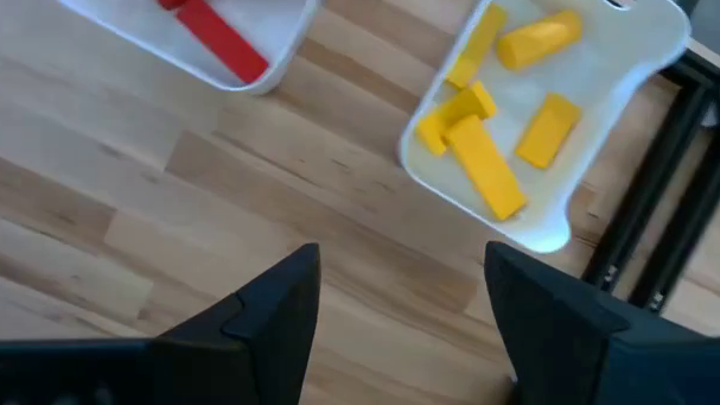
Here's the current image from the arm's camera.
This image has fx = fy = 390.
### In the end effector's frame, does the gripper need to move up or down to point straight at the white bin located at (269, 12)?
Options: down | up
up

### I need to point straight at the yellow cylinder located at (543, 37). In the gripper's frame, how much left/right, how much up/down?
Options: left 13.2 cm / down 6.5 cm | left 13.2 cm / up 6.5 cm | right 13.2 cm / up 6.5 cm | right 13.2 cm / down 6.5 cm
right 13.2 cm / up 6.5 cm

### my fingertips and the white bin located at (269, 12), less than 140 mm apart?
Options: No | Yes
No

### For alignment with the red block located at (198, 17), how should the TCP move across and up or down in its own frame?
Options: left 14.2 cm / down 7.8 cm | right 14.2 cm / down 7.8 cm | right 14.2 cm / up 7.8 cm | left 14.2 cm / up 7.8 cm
left 14.2 cm / up 7.8 cm

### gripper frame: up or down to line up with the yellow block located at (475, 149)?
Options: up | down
down

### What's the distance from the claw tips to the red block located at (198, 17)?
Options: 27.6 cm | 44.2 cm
27.6 cm

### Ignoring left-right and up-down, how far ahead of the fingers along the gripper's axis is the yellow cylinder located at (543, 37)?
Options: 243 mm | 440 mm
243 mm

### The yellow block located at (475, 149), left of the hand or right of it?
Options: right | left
right

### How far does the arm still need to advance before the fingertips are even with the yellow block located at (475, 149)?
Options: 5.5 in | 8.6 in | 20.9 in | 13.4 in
8.6 in

